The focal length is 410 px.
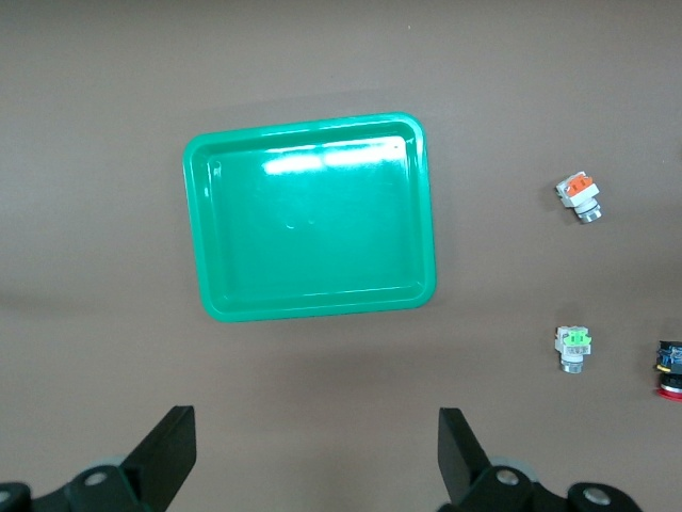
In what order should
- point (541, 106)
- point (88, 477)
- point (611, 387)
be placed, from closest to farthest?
1. point (88, 477)
2. point (541, 106)
3. point (611, 387)

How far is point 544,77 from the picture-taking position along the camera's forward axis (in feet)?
1.809

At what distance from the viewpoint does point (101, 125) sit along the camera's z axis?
23.65 inches

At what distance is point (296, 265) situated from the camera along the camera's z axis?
1.994ft

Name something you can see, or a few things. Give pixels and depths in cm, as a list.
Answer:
- green tray [308,219]: 59.7 cm

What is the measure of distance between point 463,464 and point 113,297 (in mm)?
649

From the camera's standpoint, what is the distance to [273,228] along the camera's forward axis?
0.603m

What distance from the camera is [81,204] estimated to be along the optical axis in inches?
24.37

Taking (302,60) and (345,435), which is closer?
(302,60)

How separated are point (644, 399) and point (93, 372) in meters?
0.844

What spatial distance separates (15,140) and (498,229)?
0.723 m

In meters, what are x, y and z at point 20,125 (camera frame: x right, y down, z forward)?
(-0.481, -0.201, 0.609)

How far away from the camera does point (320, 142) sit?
58.1cm

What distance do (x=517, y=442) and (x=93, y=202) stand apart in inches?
29.00

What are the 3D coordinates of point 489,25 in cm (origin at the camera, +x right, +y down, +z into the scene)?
(19.4, -31.5, 54.8)

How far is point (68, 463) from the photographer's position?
2.229ft

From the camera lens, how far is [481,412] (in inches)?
24.39

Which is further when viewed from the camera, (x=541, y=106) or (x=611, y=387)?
(x=611, y=387)
